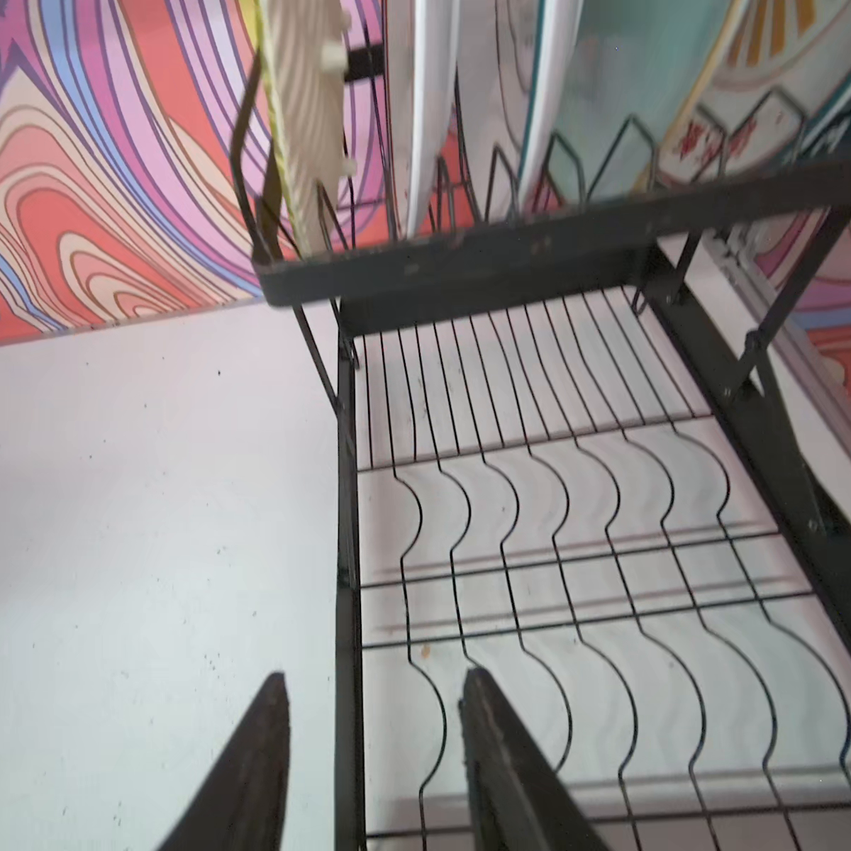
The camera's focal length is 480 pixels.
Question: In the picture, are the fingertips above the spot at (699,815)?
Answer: Yes.

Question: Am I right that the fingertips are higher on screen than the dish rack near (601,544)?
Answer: No.

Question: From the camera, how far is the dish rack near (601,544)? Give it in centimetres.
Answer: About 31.8 cm from the camera.

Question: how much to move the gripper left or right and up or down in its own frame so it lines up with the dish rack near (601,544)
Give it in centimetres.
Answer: Shift 14.6 cm to the right and 12.1 cm down.

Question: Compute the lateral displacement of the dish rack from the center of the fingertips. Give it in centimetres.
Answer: It comes to 14.6 cm to the right.

